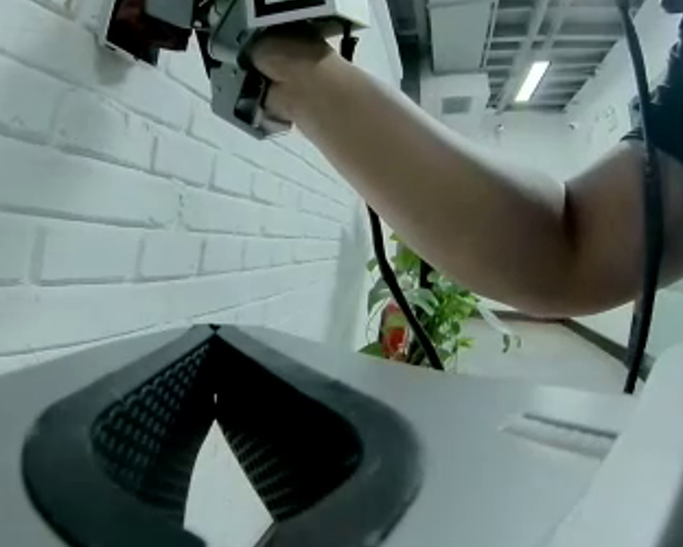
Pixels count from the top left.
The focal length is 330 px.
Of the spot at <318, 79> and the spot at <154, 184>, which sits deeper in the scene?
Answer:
The spot at <154, 184>.
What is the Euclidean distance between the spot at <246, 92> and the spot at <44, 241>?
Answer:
22.8 cm.
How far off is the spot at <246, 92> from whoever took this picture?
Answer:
23.3 cm.
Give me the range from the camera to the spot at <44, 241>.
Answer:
21.6 cm.
